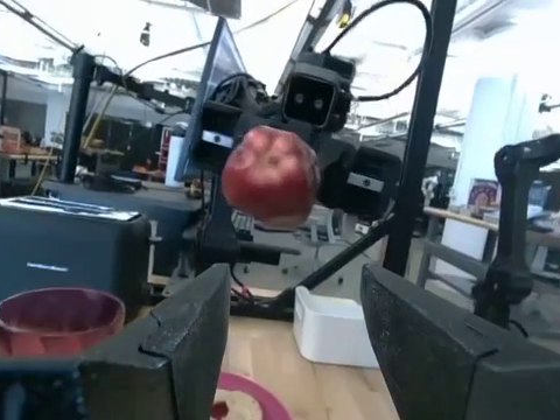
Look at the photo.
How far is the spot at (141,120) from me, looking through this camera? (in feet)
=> Approximately 17 ft.
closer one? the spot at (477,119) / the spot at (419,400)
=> The spot at (419,400).
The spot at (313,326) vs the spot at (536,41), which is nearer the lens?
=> The spot at (313,326).
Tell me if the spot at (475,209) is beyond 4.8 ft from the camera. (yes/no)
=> Yes.
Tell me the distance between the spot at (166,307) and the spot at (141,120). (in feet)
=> Approximately 18 ft.
